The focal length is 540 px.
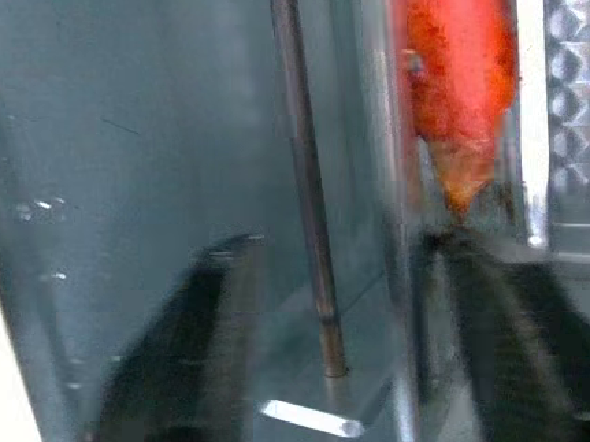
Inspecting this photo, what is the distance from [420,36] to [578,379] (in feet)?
0.207

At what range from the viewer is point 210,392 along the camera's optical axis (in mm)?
65

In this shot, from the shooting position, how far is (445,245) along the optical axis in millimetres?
100

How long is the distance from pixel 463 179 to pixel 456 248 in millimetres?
14

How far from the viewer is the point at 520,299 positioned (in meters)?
0.073

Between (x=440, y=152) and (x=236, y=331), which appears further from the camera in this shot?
(x=440, y=152)

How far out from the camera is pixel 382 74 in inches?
3.72

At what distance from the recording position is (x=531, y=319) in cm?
6.9

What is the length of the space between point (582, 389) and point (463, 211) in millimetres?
47

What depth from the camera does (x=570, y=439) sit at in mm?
60

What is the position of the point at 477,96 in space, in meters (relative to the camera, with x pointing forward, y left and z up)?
(0.098, -0.034, 0.023)

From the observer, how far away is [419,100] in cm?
9.8

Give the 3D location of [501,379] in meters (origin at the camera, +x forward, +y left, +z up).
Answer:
(0.072, -0.028, -0.021)

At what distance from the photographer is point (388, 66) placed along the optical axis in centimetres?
9.4

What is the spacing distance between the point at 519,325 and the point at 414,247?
30 millimetres

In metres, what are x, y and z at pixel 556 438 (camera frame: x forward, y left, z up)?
(0.062, -0.030, -0.025)

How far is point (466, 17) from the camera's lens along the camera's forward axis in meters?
0.095

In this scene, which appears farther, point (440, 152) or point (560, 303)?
point (440, 152)
